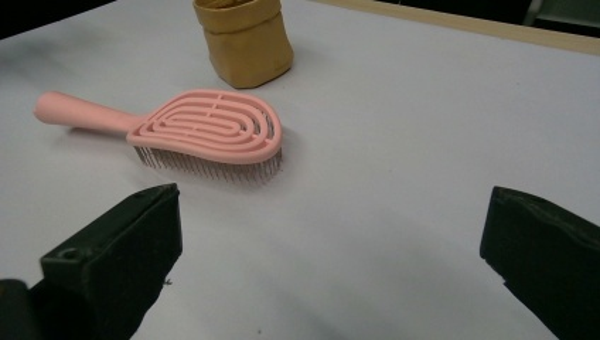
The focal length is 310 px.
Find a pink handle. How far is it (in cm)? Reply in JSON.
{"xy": [61, 109], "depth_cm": 25.5}
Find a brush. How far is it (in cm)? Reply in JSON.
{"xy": [211, 136], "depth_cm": 20.7}
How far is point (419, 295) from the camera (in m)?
0.157
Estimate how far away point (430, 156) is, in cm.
22.2
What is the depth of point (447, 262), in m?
0.167
